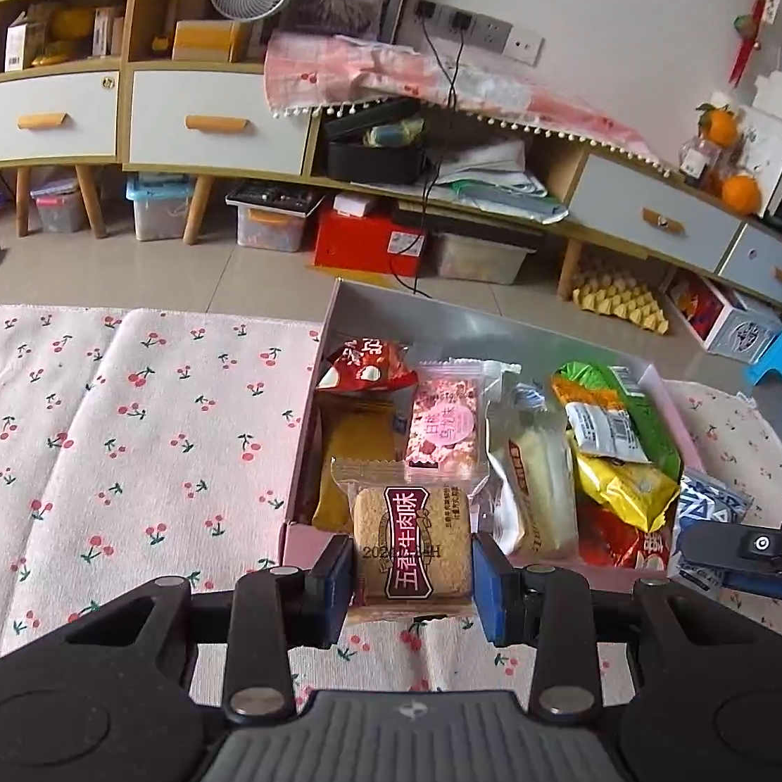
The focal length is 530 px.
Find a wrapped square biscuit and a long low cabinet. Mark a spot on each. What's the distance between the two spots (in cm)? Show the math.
Wrapped square biscuit: at (412, 539), depth ≈ 14.7 cm
Long low cabinet: at (219, 129), depth ≈ 82.0 cm
Difference across the image ≈ 68.5 cm
Depth difference = 82.0 - 14.7 = 67.3 cm
Distance = √(difference across the image² + depth difference²) = √(68.5² + 67.3²) = 96.0 cm
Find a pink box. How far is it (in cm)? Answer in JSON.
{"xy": [303, 535], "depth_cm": 20.4}
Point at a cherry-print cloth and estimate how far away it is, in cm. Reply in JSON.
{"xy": [64, 453], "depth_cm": 24.2}
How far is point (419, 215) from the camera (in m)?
1.01
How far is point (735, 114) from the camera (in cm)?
96.7
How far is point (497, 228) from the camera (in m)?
1.05
